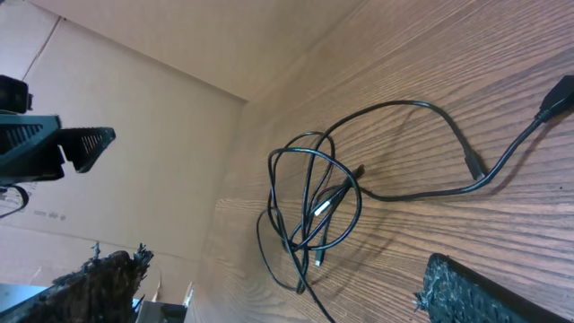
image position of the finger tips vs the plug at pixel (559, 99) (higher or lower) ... lower
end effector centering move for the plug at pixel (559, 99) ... right 19.7 cm, then up 2.5 cm
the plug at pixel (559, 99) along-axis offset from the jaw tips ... 13.8 cm
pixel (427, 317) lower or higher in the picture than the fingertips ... lower
